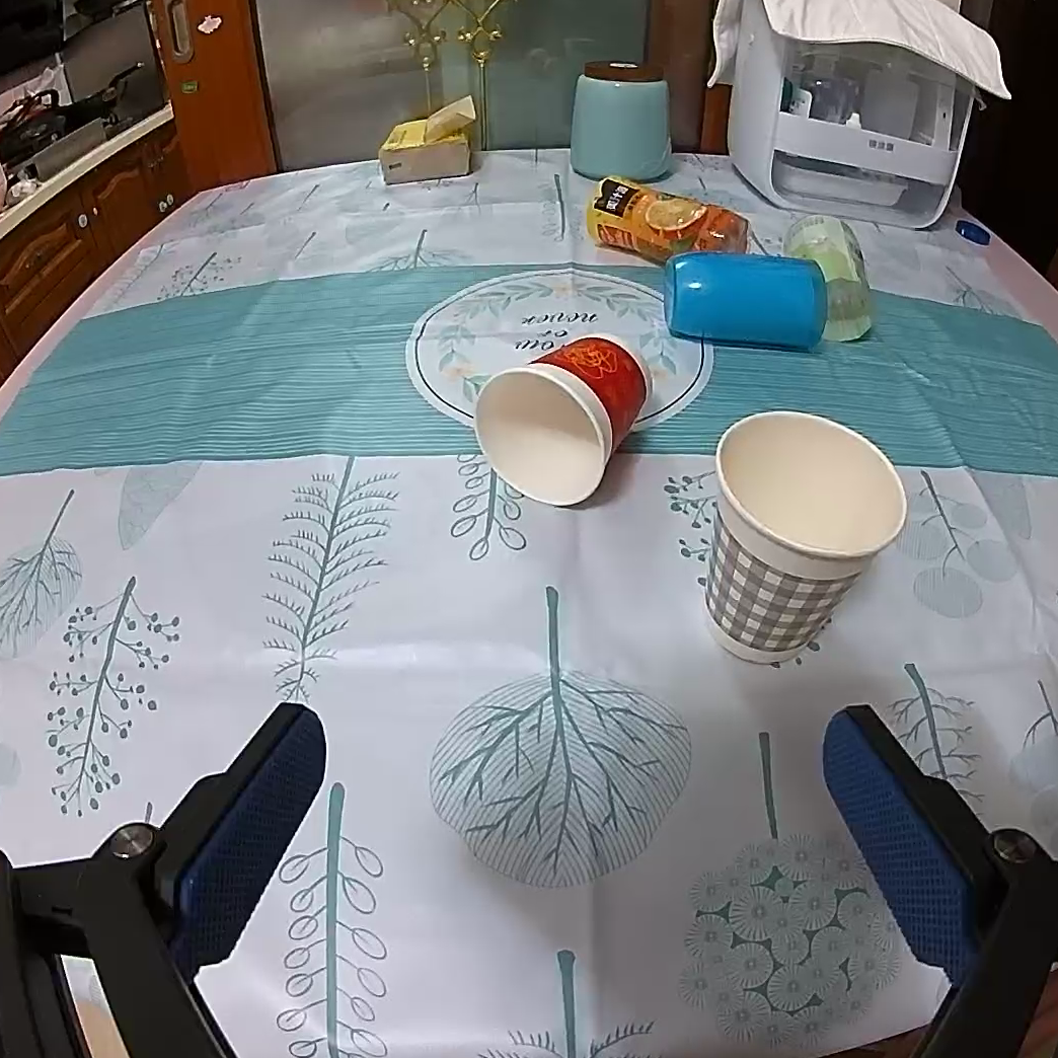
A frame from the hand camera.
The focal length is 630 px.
What's the minimum gripper opening that fits around the red paper cup at 550,420? Use a full sentence.
Answer:
The span of the red paper cup at 550,420 from edge to edge is 65 millimeters.
Which is further off, the red paper cup at 550,420 or the blue tumbler at 720,297? Use a full sentence.
Answer:
Of the red paper cup at 550,420 and the blue tumbler at 720,297, the one farther from the camera is the blue tumbler.
Give the depth of the grey checked paper cup at 810,498 relative to the camera. Use a full sentence.
Answer:
The estimated depth of the grey checked paper cup at 810,498 from the camera is 240 millimeters.
